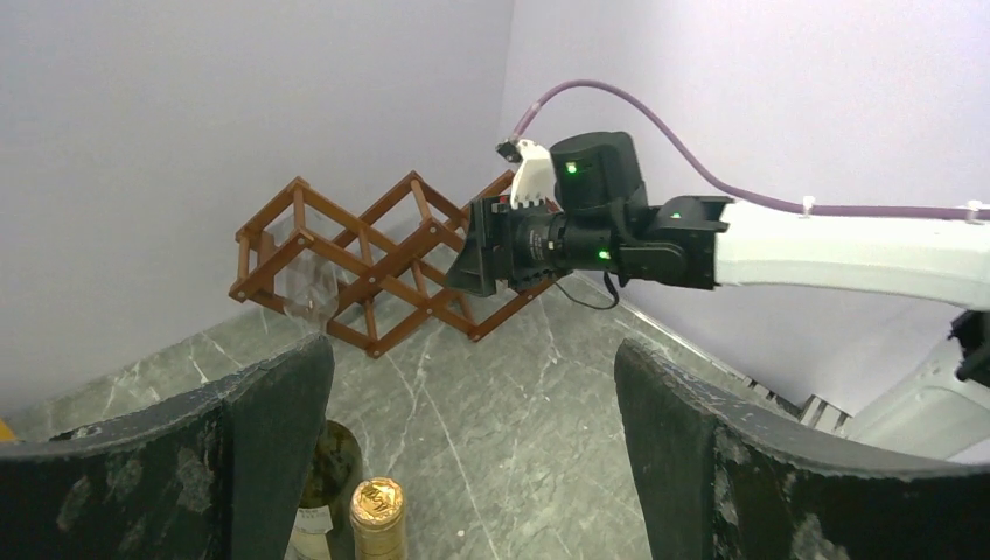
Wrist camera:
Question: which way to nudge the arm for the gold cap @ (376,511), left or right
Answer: left

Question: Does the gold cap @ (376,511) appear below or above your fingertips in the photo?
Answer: below

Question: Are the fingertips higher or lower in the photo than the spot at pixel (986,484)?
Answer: higher

